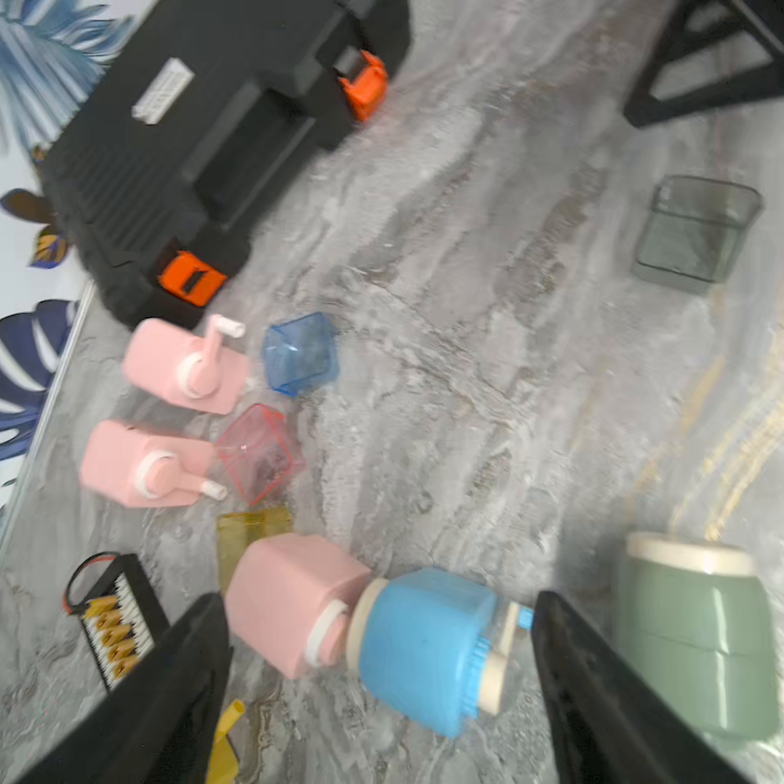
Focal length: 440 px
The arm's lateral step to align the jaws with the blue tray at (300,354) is 7.2 cm left.
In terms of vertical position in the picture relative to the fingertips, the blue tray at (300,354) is further up.
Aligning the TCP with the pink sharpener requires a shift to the left.
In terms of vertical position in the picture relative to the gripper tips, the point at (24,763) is further down.
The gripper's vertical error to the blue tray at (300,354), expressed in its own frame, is 7.4 cm down.
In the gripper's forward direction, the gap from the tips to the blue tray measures 28.9 cm.
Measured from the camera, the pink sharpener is 26.0 cm away.
